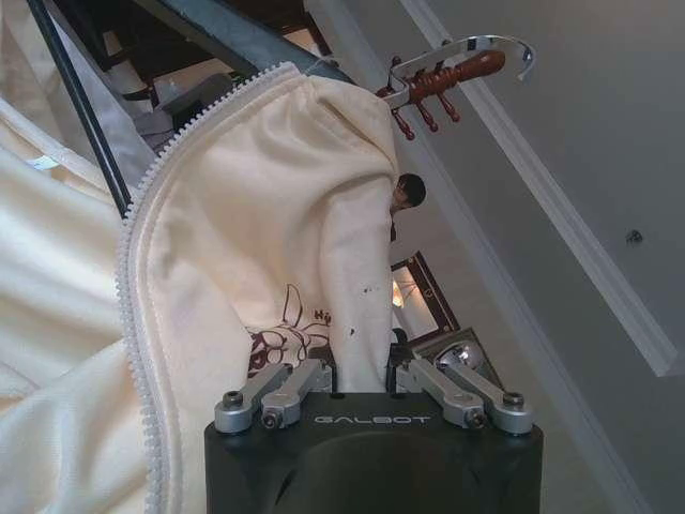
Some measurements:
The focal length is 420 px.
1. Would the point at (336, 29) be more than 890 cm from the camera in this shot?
no
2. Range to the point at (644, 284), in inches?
93.4 in
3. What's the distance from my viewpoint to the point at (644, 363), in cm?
244.2 cm
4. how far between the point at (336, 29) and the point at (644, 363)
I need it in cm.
435.0 cm
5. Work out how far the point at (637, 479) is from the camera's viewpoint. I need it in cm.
294.4 cm
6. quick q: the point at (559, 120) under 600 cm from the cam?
yes
